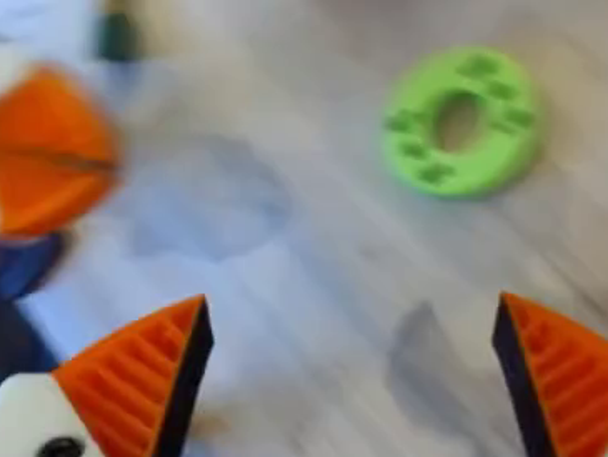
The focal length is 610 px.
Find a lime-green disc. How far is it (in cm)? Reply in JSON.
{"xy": [477, 72], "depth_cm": 35.5}
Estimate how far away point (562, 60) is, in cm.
35.3
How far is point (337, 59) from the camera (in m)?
0.402
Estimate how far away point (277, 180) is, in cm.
41.8
